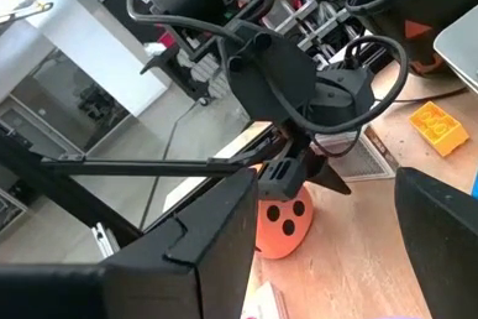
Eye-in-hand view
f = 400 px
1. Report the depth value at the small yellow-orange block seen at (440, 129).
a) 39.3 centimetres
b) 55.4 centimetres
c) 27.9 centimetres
a
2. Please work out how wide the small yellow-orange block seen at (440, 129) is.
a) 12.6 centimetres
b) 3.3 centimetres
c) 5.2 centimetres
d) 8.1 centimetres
b
